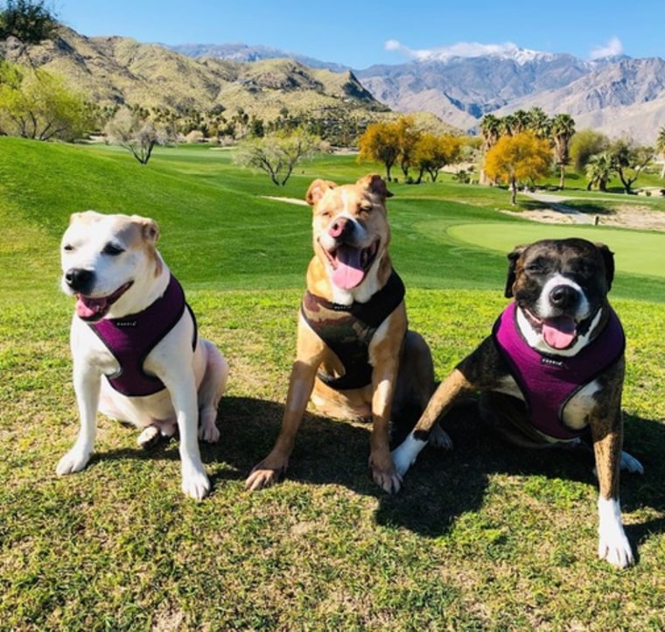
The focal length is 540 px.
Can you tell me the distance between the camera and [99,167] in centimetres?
2541

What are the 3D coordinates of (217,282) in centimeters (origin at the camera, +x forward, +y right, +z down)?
(1353, -289, -85)

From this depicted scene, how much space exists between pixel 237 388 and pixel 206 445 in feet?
3.33

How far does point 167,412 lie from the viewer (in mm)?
3598

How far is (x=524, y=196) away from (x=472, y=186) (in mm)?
5492

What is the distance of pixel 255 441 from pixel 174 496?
803 mm

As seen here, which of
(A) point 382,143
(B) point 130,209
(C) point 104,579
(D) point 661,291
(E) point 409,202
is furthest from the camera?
(A) point 382,143

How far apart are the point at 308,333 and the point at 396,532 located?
1.29m

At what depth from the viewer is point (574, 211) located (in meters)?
48.7

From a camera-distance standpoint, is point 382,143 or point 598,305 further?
point 382,143

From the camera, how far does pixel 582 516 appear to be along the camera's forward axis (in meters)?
3.16

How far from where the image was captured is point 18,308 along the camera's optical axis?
7.51m

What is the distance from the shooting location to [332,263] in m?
3.24

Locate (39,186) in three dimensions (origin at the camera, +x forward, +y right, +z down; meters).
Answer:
(20.80, -11.30, -5.02)

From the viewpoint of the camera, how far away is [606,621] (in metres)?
2.45

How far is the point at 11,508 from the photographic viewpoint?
2.98 meters

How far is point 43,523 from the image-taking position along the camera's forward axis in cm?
288

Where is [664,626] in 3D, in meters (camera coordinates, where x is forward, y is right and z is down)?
(2.43, 1.50, 1.40)

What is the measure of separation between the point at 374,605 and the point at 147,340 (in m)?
1.76

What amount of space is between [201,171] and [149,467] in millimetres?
60167

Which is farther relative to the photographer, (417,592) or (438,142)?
(438,142)

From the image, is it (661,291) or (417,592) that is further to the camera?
(661,291)

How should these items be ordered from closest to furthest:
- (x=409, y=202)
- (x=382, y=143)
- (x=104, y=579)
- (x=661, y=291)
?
(x=104, y=579), (x=661, y=291), (x=409, y=202), (x=382, y=143)
